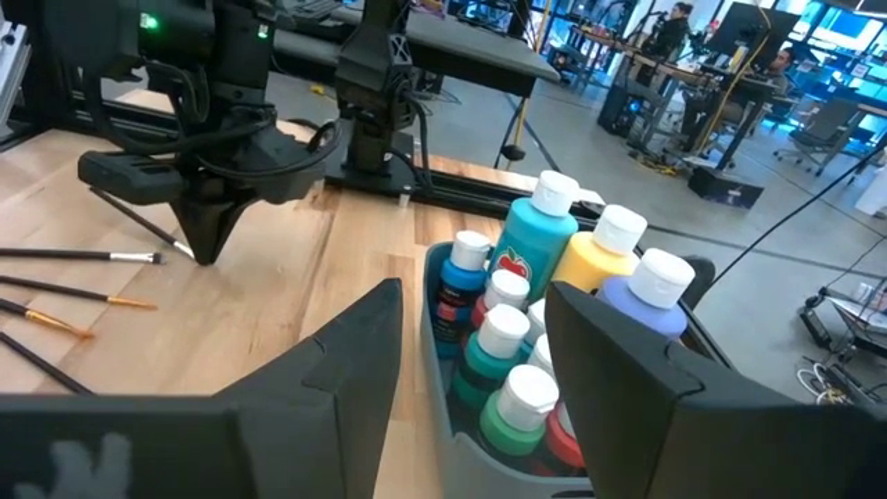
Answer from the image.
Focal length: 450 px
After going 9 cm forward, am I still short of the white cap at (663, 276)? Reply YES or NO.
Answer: YES
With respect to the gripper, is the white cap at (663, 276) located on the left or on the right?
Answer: Right, that's it.
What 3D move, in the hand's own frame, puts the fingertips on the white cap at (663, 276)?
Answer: Go 10.6 cm right, 3.9 cm down and 12.0 cm forward.
